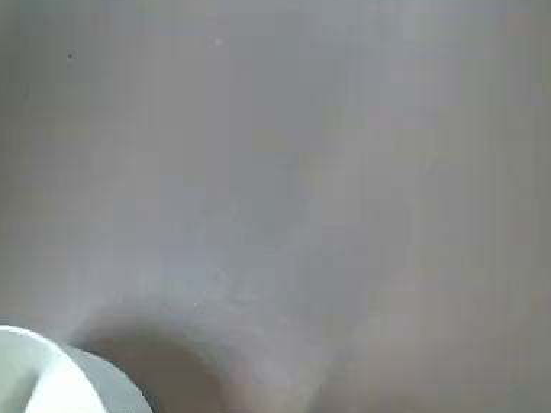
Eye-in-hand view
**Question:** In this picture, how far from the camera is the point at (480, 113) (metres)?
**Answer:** 0.194 metres

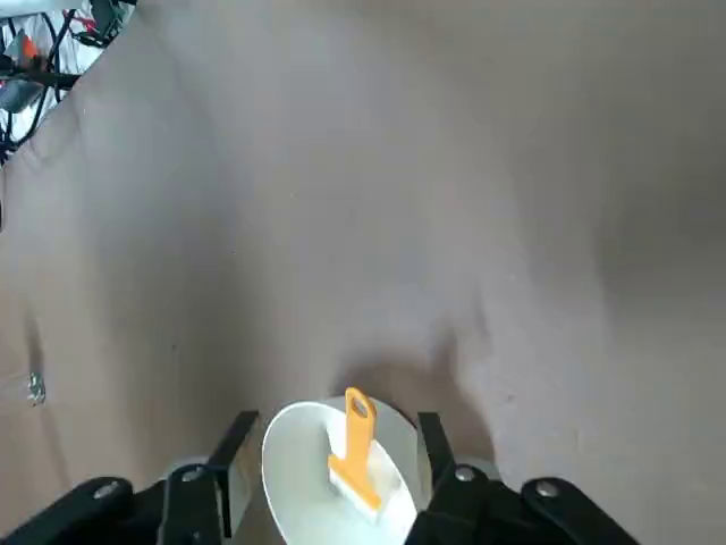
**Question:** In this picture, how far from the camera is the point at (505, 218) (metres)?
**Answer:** 0.215 metres

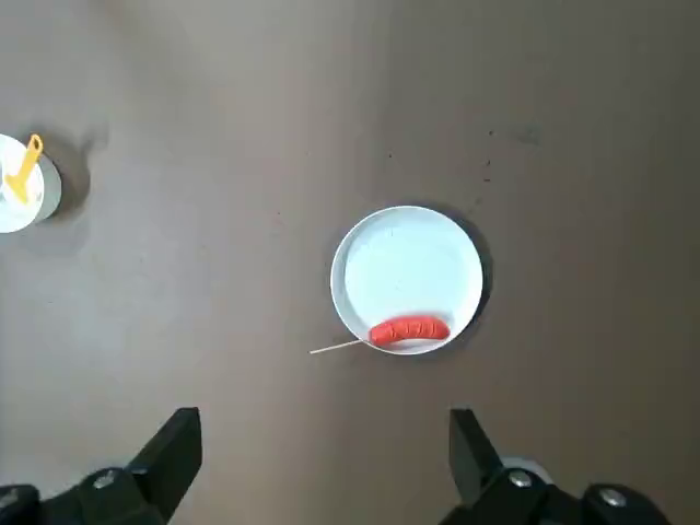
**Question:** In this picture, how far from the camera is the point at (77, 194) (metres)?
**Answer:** 0.552 metres

